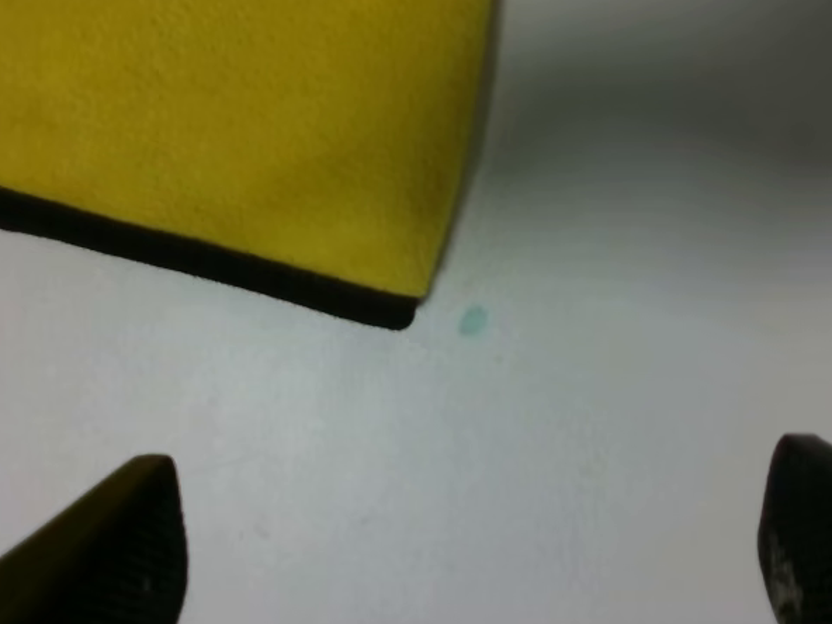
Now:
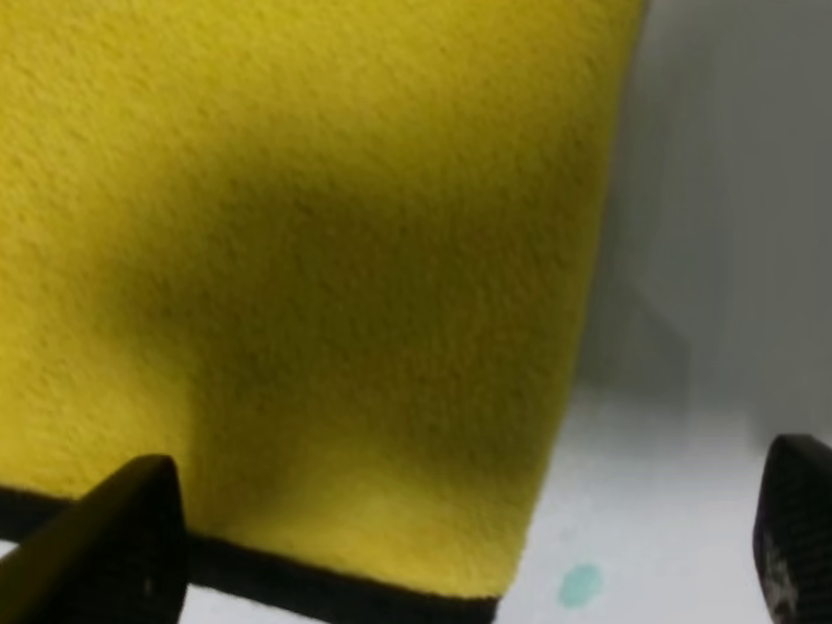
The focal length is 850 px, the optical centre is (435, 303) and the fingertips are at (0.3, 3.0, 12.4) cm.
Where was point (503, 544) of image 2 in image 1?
[417, 260]
